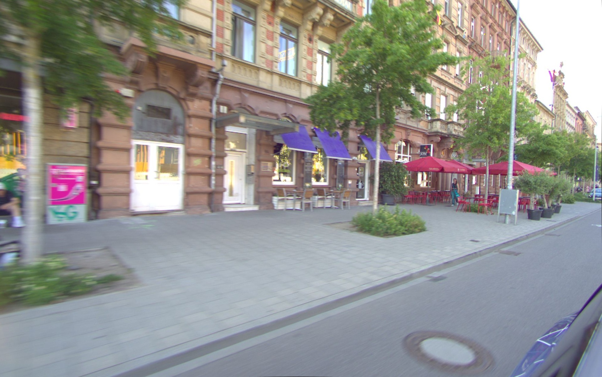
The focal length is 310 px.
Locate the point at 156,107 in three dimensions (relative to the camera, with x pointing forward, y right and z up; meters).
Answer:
(9.86, -4.43, 2.36)

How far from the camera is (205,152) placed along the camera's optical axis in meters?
10.4

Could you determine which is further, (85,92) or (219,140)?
(219,140)

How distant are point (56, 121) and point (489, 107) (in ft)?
54.3

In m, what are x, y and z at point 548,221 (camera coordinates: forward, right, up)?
(12.22, 9.87, -1.37)

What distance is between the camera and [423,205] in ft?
53.8

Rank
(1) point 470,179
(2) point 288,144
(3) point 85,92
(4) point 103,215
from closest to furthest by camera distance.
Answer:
1. (3) point 85,92
2. (4) point 103,215
3. (2) point 288,144
4. (1) point 470,179

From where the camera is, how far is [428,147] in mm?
19519

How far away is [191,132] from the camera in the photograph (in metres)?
10.1

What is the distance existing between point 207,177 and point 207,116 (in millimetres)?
1981

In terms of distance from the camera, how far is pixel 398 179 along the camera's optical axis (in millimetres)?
16835

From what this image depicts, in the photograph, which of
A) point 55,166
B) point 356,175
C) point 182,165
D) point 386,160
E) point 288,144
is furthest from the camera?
point 386,160

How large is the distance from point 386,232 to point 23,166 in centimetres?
944

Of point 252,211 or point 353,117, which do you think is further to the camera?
point 252,211

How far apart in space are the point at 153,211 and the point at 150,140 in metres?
2.07

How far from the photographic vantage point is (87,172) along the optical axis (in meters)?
8.37

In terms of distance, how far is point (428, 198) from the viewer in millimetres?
21950

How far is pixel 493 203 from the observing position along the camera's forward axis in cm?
1772

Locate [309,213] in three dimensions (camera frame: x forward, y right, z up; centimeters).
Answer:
(1122, 46, -100)

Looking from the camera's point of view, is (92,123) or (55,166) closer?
(55,166)

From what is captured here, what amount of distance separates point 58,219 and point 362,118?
27.5 ft

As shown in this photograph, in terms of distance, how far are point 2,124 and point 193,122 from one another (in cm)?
1028

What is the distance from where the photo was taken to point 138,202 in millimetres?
9416
